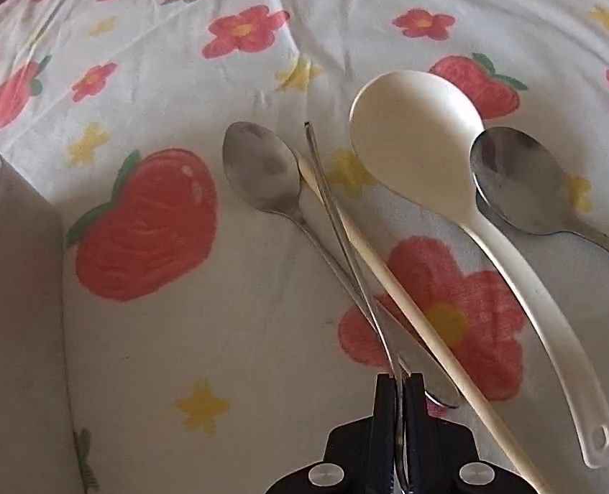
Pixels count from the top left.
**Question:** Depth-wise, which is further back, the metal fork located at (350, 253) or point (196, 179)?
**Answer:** Looks like point (196, 179).

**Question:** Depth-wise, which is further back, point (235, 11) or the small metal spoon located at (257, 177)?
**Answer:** Looks like point (235, 11).

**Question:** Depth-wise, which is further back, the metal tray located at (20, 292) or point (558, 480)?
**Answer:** Looks like the metal tray located at (20, 292).

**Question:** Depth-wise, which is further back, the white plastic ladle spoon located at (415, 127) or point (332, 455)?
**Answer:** Looks like the white plastic ladle spoon located at (415, 127).

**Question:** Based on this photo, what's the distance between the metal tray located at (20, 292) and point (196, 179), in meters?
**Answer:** Straight line: 0.095 meters.

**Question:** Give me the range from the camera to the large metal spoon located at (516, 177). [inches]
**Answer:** 6.2 inches, roughly.

